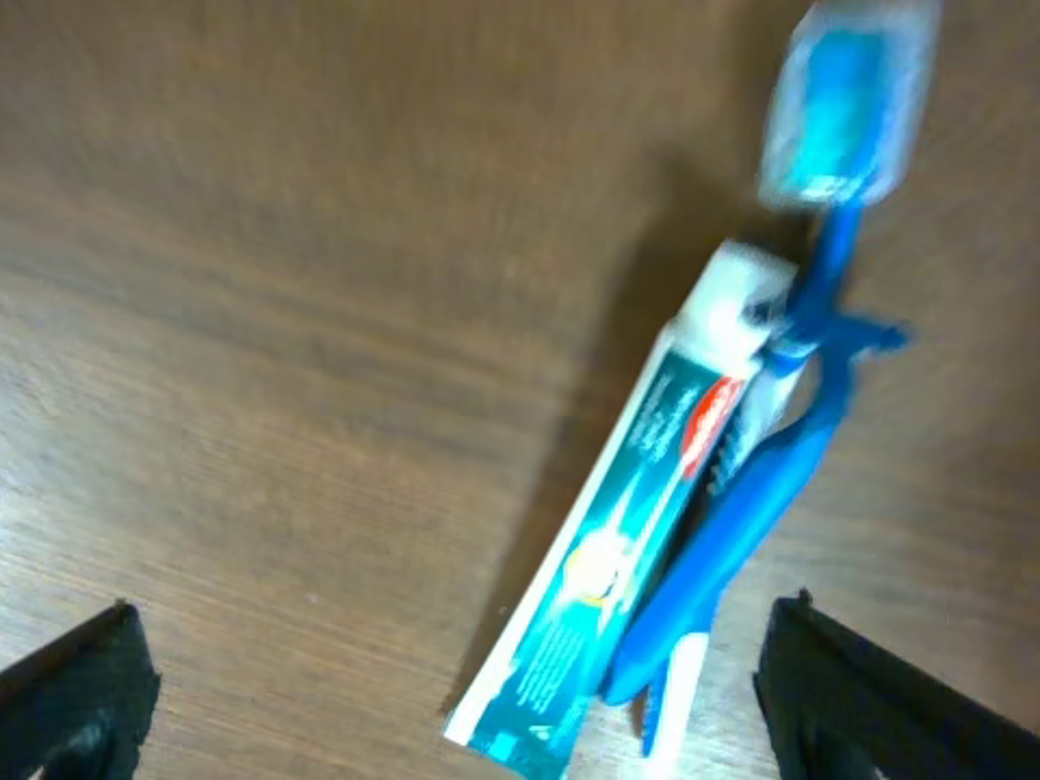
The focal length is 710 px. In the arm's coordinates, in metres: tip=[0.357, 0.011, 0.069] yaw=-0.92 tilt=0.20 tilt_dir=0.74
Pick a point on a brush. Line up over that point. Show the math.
Brush: pixel (785, 434)
Going straight down, the gripper lands at: (463, 445)
Gap right in the image: about 0.067 m
Gap up in the image: about 0.012 m
Image right, in the arm's axes = (cos(yaw), sin(yaw)) = (cos(-0.92), sin(-0.92)) = (0.606, -0.796)
Image up, in the arm's axes = (-sin(yaw), cos(yaw)) = (0.796, 0.606)
Move = gap right * image right + gap up * image up = 0.067 * (0.606, -0.796) + 0.012 * (0.796, 0.606) = (0.050, -0.046) m
Target = tip + move = (0.357, 0.011) + (0.050, -0.046) = (0.407, -0.035) m
Distance to move = sqrt(0.050^2 + (-0.046)^2) = 0.068 m
Already lined up (within 0.02 m)? 0.068 >= 0.02, so no
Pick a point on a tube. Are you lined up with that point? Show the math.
Tube: pixel (633, 521)
Going straight down, the gripper lands at: (463, 445)
Gap right in the image: about 0.039 m
Gap up in the image: about -0.010 m
Image right, in the arm's axes = (cos(yaw), sin(yaw)) = (cos(-0.92), sin(-0.92)) = (0.606, -0.796)
Image up, in the arm's axes = (-sin(yaw), cos(yaw)) = (0.796, 0.606)
Move = gap right * image right + gap up * image up = 0.039 * (0.606, -0.796) + (-0.010) * (0.796, 0.606) = (0.016, -0.037) m
Target = tip + move = (0.357, 0.011) + (0.016, -0.037) = (0.373, -0.026) m
Distance to move = sqrt(0.016^2 + (-0.037)^2) = 0.040 m
Lined up (within 0.02 m)? 0.040 >= 0.02, so no
